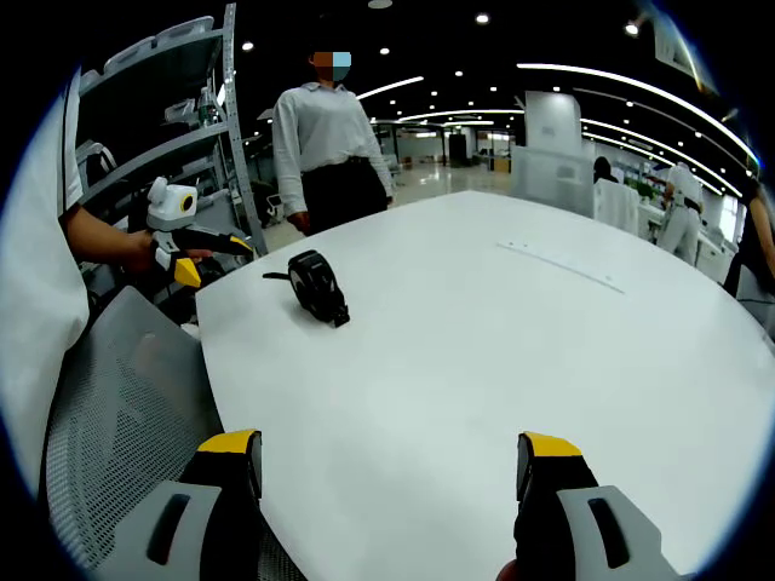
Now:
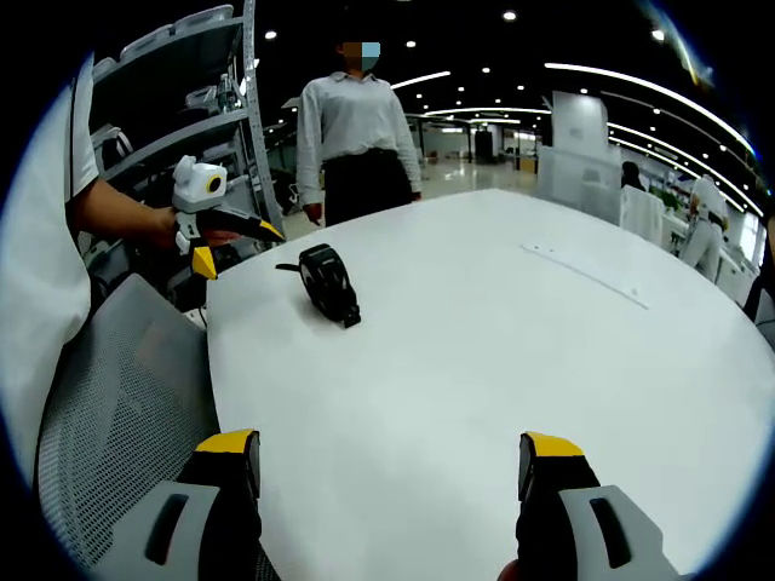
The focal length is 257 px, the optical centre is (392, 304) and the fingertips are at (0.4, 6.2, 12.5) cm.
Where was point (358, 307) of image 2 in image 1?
[346, 307]
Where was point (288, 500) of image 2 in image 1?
[288, 500]
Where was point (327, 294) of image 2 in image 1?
[317, 297]
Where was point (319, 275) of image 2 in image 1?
[309, 279]
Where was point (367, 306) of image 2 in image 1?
[355, 307]
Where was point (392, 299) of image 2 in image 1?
[379, 299]
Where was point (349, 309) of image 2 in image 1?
[338, 309]
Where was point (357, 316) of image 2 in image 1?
[346, 315]
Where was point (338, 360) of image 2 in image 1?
[331, 362]
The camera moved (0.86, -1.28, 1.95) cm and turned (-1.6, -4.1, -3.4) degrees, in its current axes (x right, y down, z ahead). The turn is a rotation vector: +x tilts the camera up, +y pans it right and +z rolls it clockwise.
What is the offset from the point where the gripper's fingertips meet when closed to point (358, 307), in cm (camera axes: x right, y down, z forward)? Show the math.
Same point in image 1: (346, 307)
Lens distortion: small
With the camera's turn undone = (346, 307) rotated by (1.6, 4.1, 3.4) degrees = (365, 298)
Disparity in y = 298 - 307 = -9 px, too small to triangulate
Estimated depth: about 34.2 cm
Right of the camera = (x - centre x) * depth / focal length = (358 - 392) * 34.2 / 257 = -4.5 cm
Down from the camera = (y - centre y) * depth / focal length = (307 - 304) * 34.2 / 257 = 0.4 cm
From the fingertips = (right, down, depth) - fingertips = (-4.5, 0.4, 34.2) - (0.4, 6.2, 12.5) = (-4.9, -5.8, 21.7) cm
Between the fingers? no
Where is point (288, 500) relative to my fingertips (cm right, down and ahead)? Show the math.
Same point in image 1: (288, 500)
Lens distortion: too large to triangulate
Estimated depth: about 14.4 cm
Right of the camera: about -8.0 cm
Down from the camera: about 15.2 cm
From the fingertips = (right, down, depth) - fingertips = (-8.0, 15.2, 14.4) - (0.4, 6.2, 12.5) = (-8.4, 9.0, 1.9) cm
Between the fingers? no
